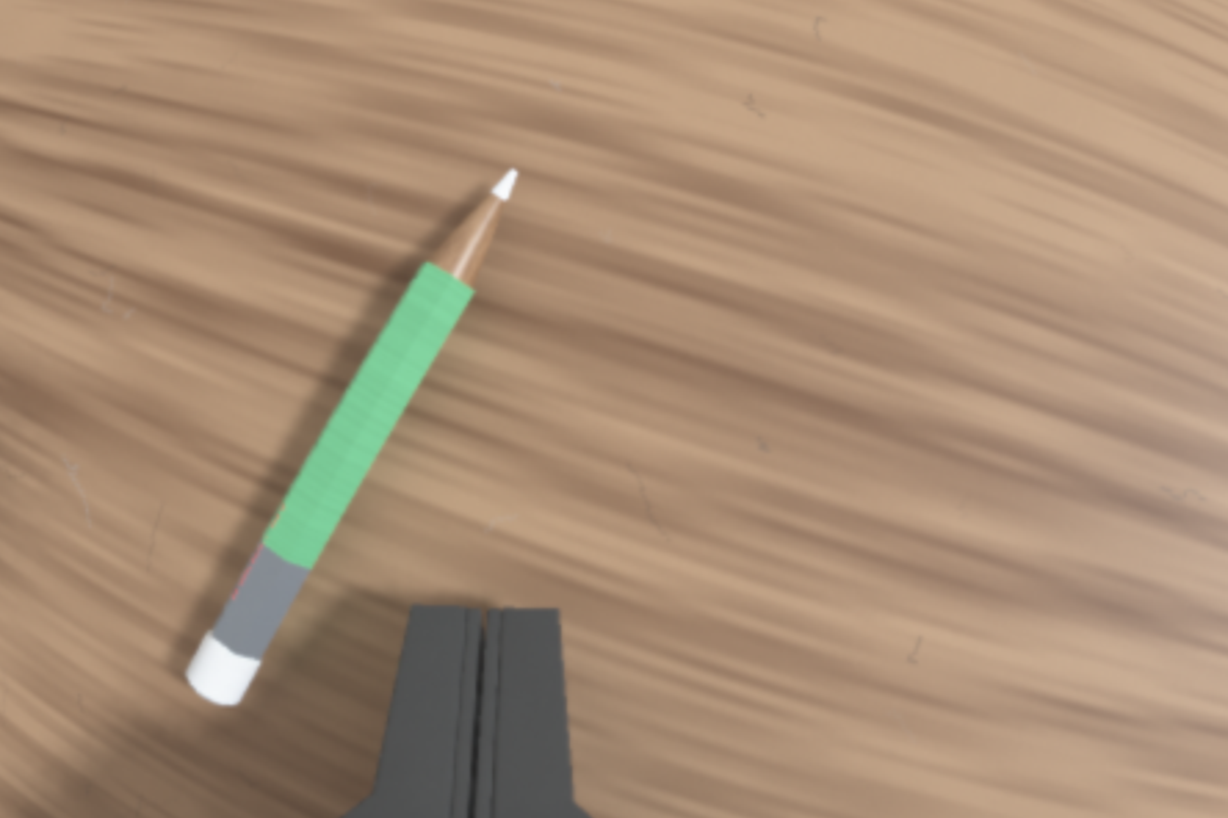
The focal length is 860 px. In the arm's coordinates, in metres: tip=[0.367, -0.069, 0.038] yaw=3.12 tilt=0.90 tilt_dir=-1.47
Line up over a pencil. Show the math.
Pencil: at (344, 454)
Where the gripper would land if it went straight down: (497, 627)
Gap right in the picture ≈ -0.023 m
Gap up in the picture ≈ 0.028 m
Picture right, in the arm's axes = (cos(yaw), sin(yaw)) = (cos(3.12), sin(3.12)) = (-1.000, 0.022)
Picture up, in the arm's axes = (-sin(yaw), cos(yaw)) = (-0.022, -1.000)
Move = gap right · picture right + gap up · picture up = -0.023 · (-1.000, 0.022) + 0.028 · (-0.022, -1.000) = (0.022, -0.029) m
Target = tip + move = (0.367, -0.069) + (0.022, -0.029) = (0.389, -0.098) m
Length of the move = √(0.022² + (-0.029)²) = 0.036 m
Lined up to begin with (within 0.02 m)? 0.036 ≥ 0.02, so no
